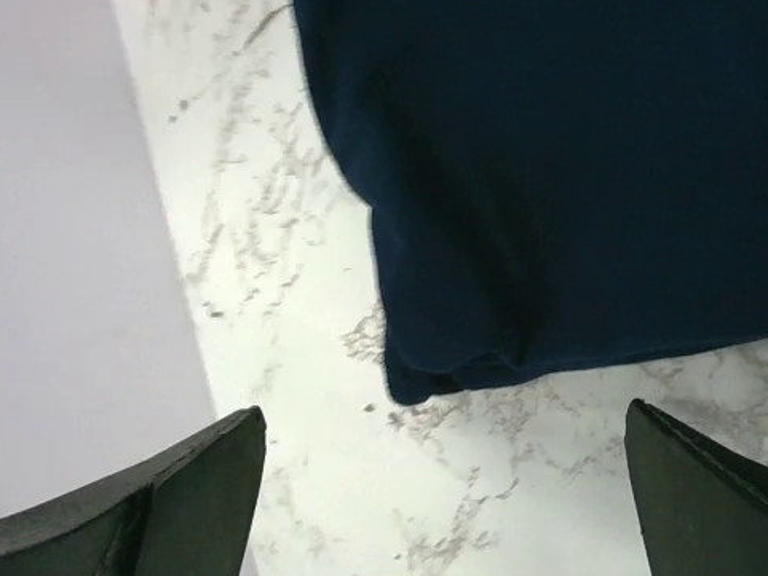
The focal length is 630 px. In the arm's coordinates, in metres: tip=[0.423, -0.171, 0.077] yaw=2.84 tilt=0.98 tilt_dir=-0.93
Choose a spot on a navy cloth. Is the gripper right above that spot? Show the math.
Navy cloth: pixel (618, 161)
Spot straight below the gripper: (607, 354)
Gap right in the image ≈ 0.017 m
Gap up in the image ≈ 0.058 m
Image right, in the arm's axes = (cos(yaw), sin(yaw)) = (cos(2.84), sin(2.84)) = (-0.955, 0.297)
Image up, in the arm's axes = (-sin(yaw), cos(yaw)) = (-0.297, -0.955)
Move = gap right × image right + gap up × image up = 0.017 × (-0.955, 0.297) + 0.058 × (-0.297, -0.955) = (-0.033, -0.050) m
Goal = tip + move = (0.423, -0.171) + (-0.033, -0.050) = (0.390, -0.221) m
Distance to move = √((-0.033)² + (-0.050)²) = 0.060 m
Lined up (within 0.02 m)? 0.060 ≥ 0.02, so no
